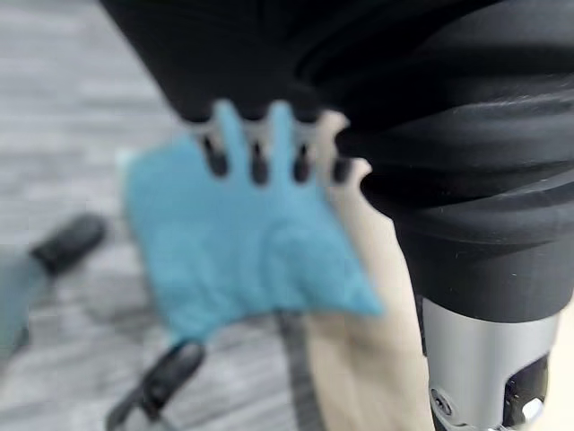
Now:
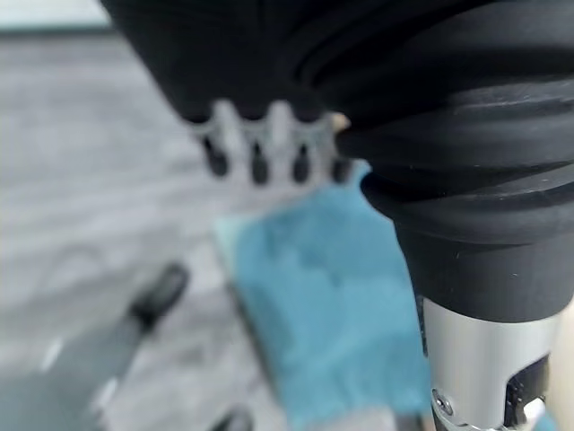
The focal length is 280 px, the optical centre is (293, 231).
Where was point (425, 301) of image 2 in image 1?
on the gripper
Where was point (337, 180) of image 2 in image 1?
on the gripper
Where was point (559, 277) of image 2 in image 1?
on the gripper
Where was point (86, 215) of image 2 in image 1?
out of view
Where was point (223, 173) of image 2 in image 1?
on the gripper
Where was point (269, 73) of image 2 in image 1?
on the gripper
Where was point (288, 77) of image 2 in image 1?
on the gripper
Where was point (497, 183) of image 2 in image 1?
on the gripper
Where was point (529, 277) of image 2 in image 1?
on the gripper
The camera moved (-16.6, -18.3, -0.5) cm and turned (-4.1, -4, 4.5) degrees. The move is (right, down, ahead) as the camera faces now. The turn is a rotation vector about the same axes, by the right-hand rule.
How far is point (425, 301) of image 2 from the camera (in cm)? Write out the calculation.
Same point in image 1: it moves with the camera, so can't triangulate
Depth ≈ 10.3 cm
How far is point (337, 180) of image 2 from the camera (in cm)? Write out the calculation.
Same point in image 1: it moves with the camera, so can't triangulate
Depth ≈ 16.6 cm
